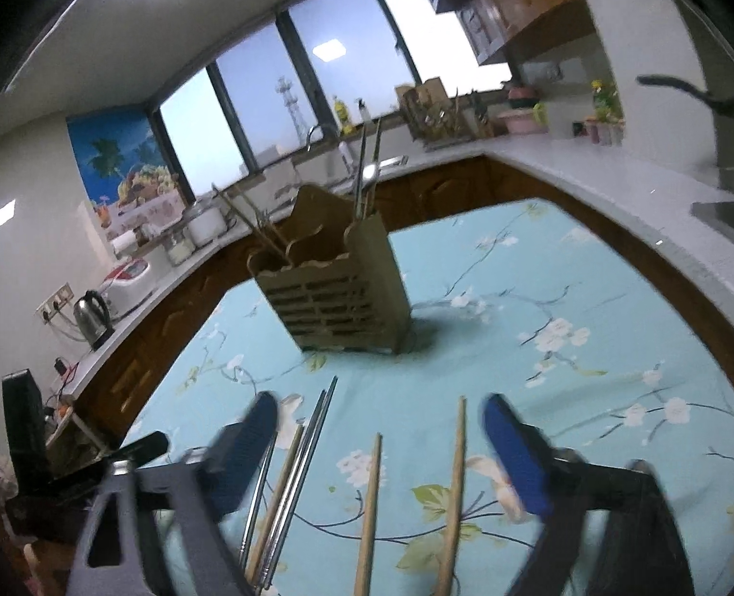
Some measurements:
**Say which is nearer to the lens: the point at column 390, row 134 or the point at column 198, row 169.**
The point at column 390, row 134

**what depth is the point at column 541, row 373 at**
0.21 m

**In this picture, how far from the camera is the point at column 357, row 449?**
0.22 m

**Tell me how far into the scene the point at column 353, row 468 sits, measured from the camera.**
0.20 m

